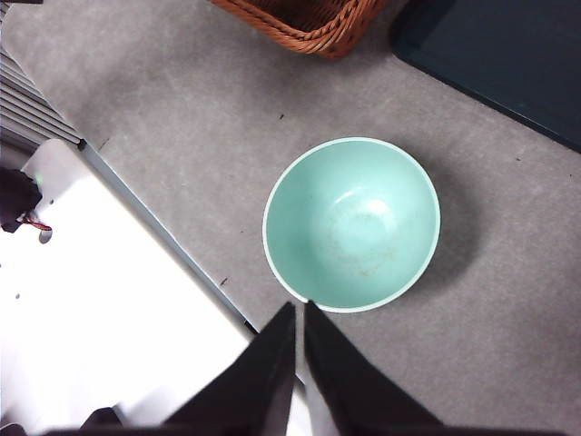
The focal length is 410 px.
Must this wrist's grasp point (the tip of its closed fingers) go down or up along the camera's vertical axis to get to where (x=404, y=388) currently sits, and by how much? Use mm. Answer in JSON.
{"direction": "down", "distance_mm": 88}

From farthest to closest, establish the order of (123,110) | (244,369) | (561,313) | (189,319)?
(123,110) → (189,319) → (561,313) → (244,369)

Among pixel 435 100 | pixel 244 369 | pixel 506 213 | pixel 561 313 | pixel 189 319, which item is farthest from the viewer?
pixel 189 319

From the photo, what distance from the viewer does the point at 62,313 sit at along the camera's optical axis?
1.325 feet

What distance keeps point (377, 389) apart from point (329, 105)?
1.033ft

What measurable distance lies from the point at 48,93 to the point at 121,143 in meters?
0.156

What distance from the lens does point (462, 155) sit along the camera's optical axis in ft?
1.017

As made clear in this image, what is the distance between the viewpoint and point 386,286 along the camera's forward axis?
0.890ft

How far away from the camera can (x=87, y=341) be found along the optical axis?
0.384 m

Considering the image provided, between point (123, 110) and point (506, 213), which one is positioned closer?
point (506, 213)

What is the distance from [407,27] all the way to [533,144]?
145 mm

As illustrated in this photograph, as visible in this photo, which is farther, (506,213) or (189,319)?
(189,319)

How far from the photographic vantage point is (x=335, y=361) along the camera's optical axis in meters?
0.085

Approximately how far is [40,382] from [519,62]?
1.648 feet

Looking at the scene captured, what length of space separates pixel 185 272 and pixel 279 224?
0.120m

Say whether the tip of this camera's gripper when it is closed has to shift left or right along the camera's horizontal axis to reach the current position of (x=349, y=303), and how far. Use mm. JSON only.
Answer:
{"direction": "right", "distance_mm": 33}

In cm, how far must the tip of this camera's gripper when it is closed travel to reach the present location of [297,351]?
20.5

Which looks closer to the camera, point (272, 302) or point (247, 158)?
point (272, 302)

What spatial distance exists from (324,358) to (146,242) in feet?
1.121

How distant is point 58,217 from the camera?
1.448ft

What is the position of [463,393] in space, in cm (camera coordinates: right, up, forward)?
(10.8, -11.6, 26.9)

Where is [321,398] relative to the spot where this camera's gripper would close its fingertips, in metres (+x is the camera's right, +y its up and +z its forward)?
(0.004, -0.009, -0.035)

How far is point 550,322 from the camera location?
26.2 centimetres

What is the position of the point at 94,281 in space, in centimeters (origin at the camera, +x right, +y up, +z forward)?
(-19.8, -6.3, 40.1)

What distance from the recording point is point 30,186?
0.454 m

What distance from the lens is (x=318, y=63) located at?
37.7 cm

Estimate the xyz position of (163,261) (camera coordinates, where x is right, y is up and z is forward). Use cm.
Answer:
(-12.5, -4.1, 38.2)
